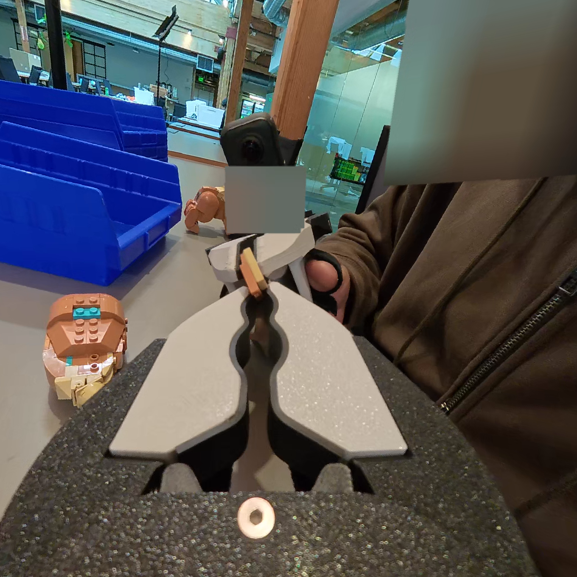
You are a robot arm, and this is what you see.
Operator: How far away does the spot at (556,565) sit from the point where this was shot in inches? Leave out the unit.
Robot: 6.4
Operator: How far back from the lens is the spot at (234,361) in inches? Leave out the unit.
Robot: 3.3
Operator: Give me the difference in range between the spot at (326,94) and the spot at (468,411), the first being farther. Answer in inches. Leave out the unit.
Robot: 168.5
